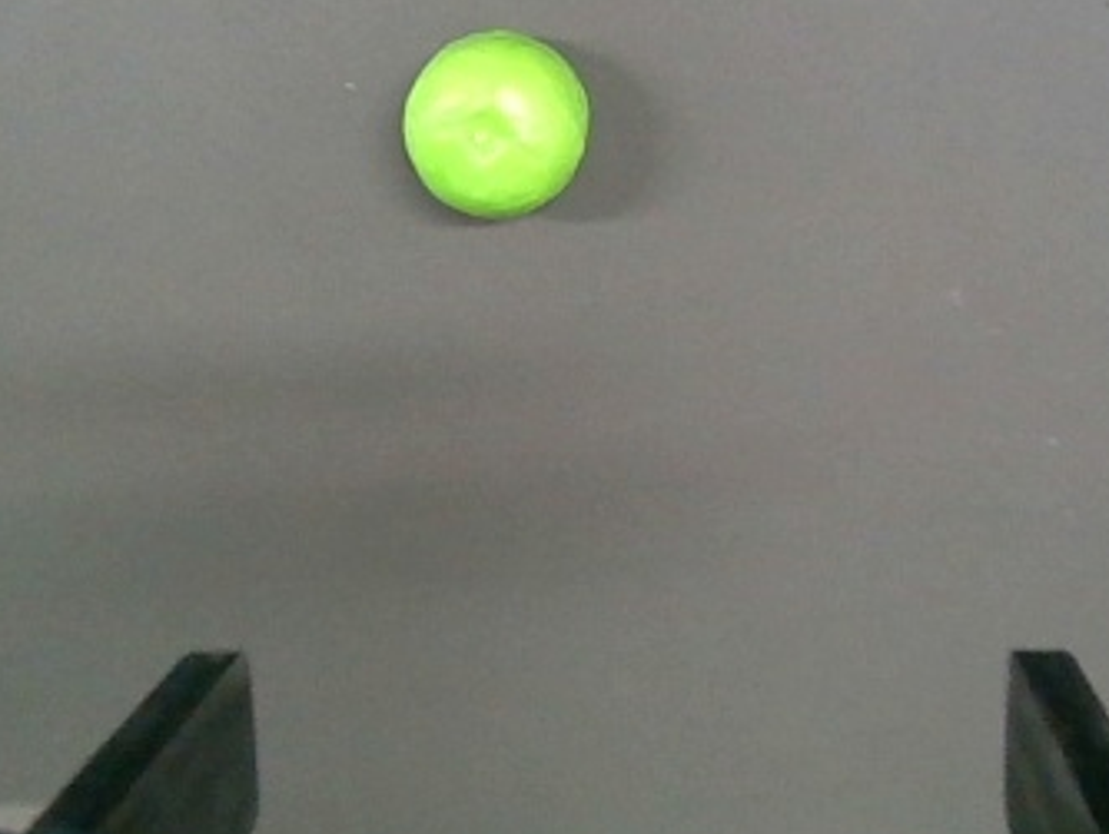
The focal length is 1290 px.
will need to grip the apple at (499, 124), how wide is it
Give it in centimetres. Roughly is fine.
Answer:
About 8 centimetres.
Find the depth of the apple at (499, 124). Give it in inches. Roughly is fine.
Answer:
Estimated at 20 inches.
